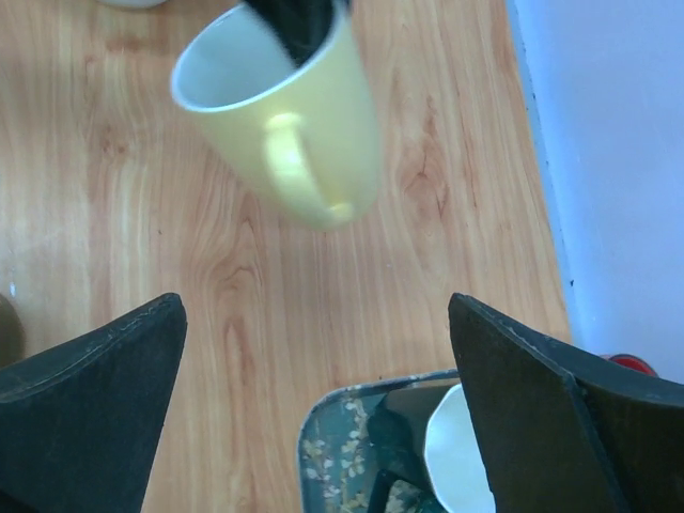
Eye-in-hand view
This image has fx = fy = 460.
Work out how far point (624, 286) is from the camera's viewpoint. Approximately 465 mm.
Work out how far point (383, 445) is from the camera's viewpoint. Approximately 313 mm.
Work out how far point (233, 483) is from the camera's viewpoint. Approximately 323 mm.
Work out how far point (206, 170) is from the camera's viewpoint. Approximately 365 mm.
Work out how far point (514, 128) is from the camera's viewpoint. Approximately 511 mm.
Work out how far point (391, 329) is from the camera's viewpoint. Approximately 399 mm.
